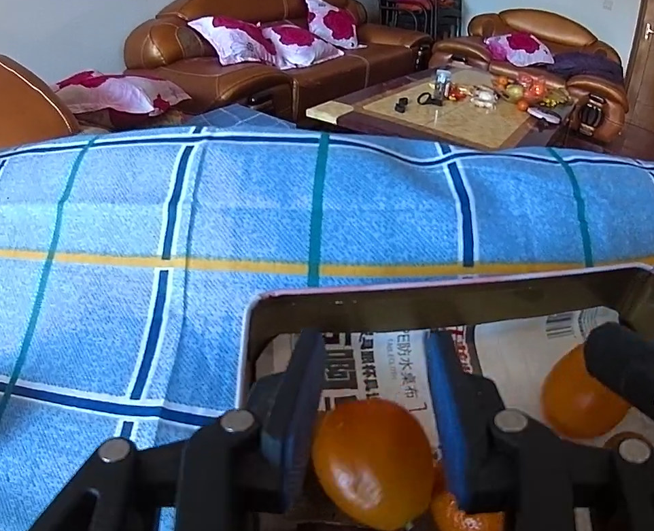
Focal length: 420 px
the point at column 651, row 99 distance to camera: 2.755m
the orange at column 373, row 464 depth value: 0.102m
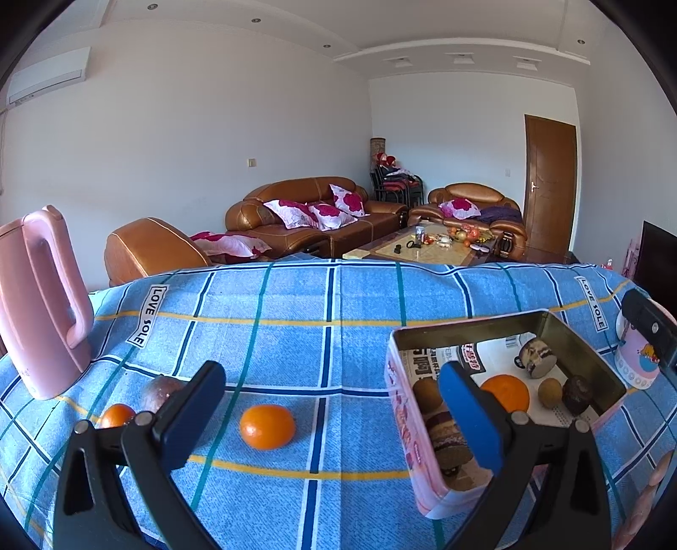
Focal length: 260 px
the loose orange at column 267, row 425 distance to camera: 0.153m
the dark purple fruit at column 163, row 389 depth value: 0.152m
